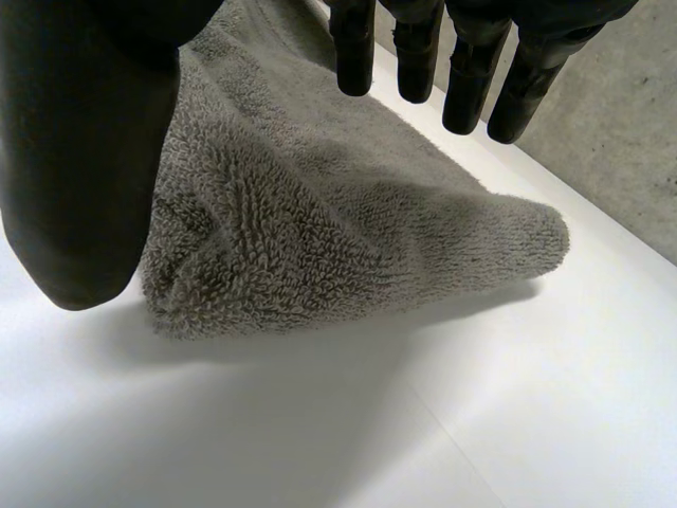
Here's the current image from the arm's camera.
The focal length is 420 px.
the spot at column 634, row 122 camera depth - 53.5cm.
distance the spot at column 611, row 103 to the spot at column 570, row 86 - 6.0cm.
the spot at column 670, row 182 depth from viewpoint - 51.7cm.
